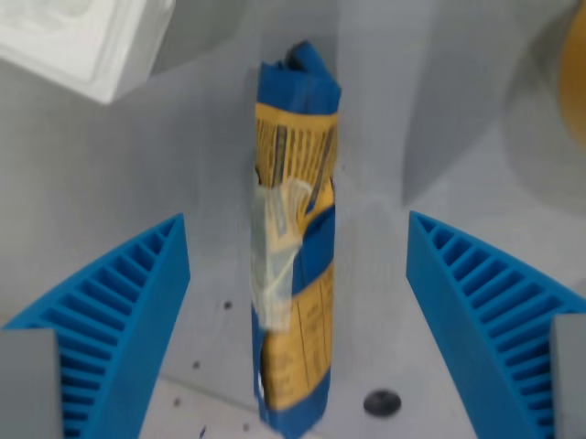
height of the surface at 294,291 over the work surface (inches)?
1.3 in
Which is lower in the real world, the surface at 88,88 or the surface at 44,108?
The surface at 44,108
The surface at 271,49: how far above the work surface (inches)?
0.0 in
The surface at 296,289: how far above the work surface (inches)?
1.3 in
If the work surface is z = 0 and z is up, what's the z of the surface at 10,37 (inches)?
1.8 in
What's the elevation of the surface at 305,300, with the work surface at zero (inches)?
1.2 in
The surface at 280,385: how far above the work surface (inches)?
1.4 in
